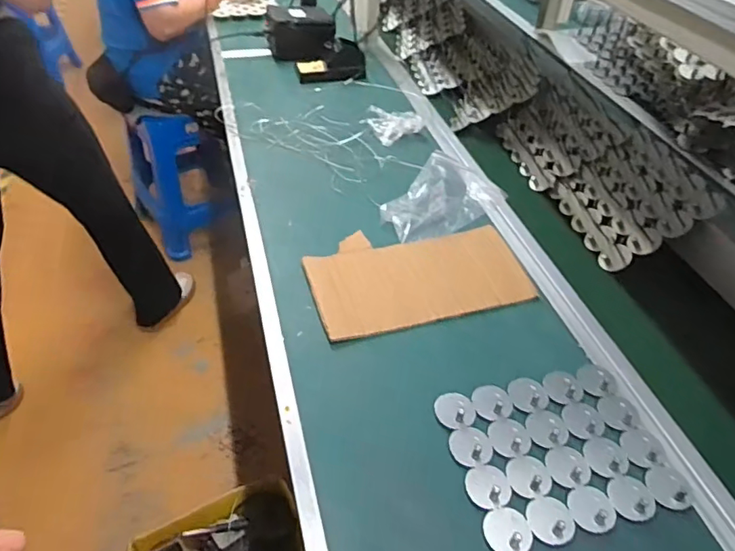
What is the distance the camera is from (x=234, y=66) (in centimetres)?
127.2

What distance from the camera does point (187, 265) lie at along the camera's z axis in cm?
194.0

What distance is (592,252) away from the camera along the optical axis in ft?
2.704

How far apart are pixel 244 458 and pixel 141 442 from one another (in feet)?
1.003

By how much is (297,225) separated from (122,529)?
892mm

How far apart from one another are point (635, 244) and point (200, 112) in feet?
4.462

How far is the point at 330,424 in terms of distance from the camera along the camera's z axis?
588 millimetres

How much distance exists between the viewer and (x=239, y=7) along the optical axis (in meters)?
1.532

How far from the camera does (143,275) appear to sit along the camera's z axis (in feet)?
5.073

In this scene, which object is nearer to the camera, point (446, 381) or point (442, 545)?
point (442, 545)

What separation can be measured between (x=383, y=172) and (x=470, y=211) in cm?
17.7

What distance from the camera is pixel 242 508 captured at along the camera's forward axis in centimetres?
114.9

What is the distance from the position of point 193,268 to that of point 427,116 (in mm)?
1165

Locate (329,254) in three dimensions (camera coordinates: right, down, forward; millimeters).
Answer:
(-56, -30, 791)

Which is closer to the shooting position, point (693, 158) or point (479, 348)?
point (479, 348)

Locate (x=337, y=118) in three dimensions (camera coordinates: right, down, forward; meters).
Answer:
(-0.060, -0.315, 1.080)

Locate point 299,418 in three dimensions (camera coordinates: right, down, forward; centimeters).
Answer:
(-7.5, 15.8, 59.0)

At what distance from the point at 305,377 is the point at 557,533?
0.309 metres

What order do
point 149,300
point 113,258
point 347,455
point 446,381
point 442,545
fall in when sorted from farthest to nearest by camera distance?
point 149,300
point 113,258
point 446,381
point 347,455
point 442,545

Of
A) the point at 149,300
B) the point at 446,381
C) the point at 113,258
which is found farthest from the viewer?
the point at 149,300

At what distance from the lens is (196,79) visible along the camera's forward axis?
1.601 m

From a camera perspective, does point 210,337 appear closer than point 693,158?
No

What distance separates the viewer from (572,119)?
97.6 cm
